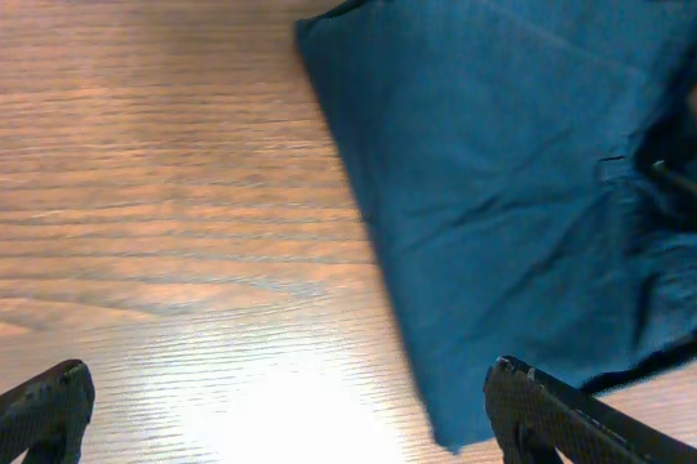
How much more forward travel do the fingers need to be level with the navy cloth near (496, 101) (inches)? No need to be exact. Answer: Approximately 9in.
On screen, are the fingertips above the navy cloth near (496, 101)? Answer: No.
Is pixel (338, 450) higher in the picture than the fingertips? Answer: No.
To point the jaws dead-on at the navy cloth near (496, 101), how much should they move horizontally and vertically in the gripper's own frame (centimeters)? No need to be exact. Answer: Right: 14cm, up: 3cm.
